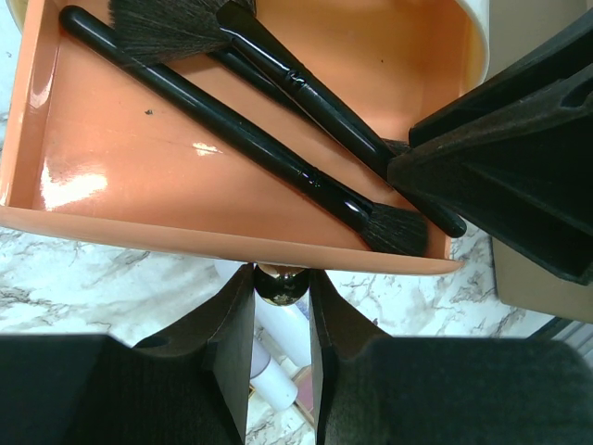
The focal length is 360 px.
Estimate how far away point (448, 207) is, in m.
0.14
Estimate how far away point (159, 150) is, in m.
0.15
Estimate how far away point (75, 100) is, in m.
0.14
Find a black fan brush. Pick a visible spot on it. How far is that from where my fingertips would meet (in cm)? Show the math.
Where the fingertips would meet: pixel (283, 273), depth ≈ 14.9 cm
Black fan brush: pixel (390, 229), depth ≈ 19.0 cm
Ahead = object depth - fingertip depth = 19.0 - 14.9 = 4.1 cm
Right of the fingertips ≈ 5.4 cm
Down from the fingertips ≈ -1.8 cm
Distance = √(ahead² + right² + down²) = √(4.1² + 5.4² + (-1.8)²) = 7.0 cm
